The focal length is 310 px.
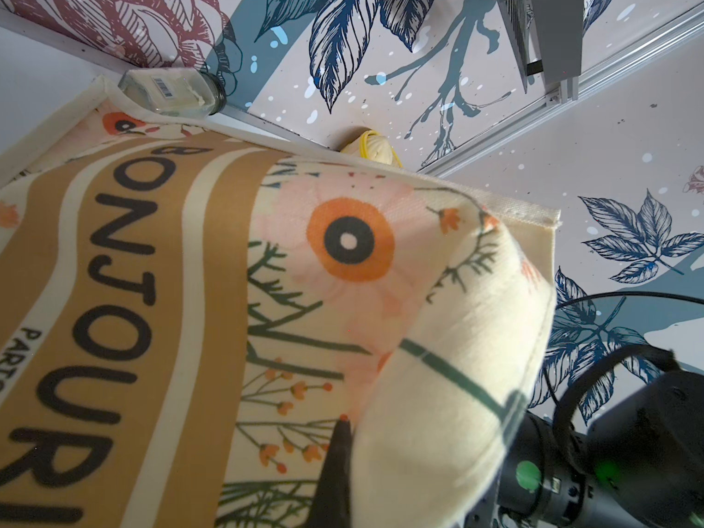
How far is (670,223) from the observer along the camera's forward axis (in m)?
0.617

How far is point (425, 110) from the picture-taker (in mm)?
649

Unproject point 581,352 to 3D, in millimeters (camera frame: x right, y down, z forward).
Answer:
(524, 187, 715)

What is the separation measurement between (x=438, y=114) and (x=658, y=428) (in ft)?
2.143

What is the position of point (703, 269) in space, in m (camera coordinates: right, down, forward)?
(0.671, 0.009, 0.593)

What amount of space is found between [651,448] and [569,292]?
2.200 feet

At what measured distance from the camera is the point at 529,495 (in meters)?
0.195

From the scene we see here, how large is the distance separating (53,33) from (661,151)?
97.3 centimetres

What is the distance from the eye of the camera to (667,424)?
0.150m

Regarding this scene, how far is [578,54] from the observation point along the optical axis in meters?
0.325

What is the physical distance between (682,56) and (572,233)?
1.205ft

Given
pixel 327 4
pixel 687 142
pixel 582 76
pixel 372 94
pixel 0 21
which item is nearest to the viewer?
pixel 0 21

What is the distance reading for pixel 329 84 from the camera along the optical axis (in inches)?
19.71

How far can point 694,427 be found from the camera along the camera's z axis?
0.492ft

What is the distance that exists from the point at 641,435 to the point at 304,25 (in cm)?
48.3

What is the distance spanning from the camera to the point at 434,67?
21.35 inches

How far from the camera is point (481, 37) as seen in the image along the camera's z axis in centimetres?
50.7

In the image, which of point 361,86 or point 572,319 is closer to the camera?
point 361,86

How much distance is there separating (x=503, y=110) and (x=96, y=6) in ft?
2.495

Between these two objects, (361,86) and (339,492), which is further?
(361,86)

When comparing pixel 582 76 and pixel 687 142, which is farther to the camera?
pixel 582 76

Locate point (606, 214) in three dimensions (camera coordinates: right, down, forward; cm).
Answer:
(55.7, -10.3, 67.9)

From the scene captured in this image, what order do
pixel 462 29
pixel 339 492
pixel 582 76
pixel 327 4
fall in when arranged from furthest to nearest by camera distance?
pixel 582 76
pixel 462 29
pixel 327 4
pixel 339 492
